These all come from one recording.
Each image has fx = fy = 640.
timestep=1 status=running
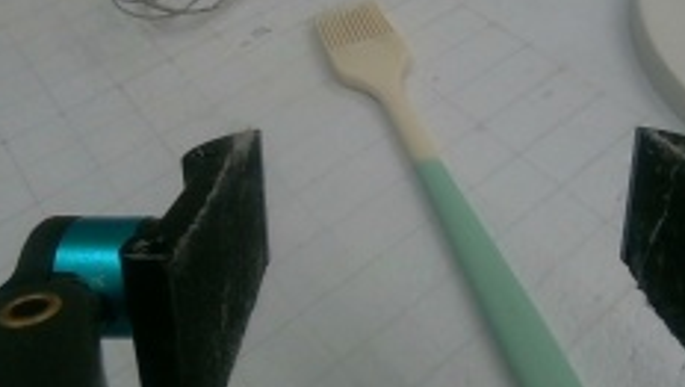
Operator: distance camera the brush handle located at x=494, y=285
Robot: 192 millimetres
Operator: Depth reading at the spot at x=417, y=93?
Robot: 251 millimetres
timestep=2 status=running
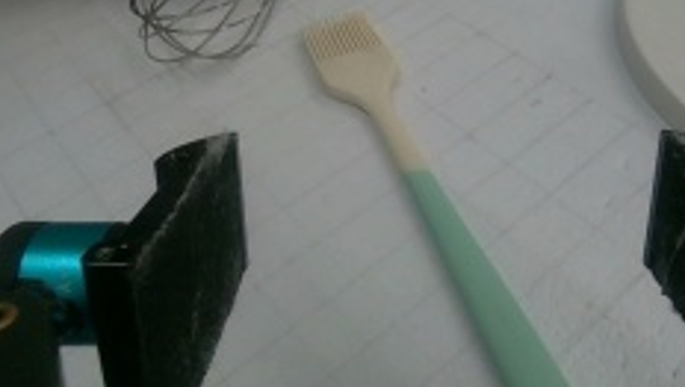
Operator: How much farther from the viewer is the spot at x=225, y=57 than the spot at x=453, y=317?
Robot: 90 millimetres
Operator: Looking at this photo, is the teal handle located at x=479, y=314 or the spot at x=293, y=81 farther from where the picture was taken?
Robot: the spot at x=293, y=81
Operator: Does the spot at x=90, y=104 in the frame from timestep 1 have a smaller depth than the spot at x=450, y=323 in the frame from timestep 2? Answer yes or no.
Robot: no
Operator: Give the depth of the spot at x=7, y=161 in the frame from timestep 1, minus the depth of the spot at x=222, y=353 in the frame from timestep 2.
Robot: 56 millimetres
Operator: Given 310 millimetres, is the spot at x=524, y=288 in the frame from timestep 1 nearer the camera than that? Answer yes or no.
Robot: yes
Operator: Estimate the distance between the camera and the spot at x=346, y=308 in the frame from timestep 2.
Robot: 199 millimetres
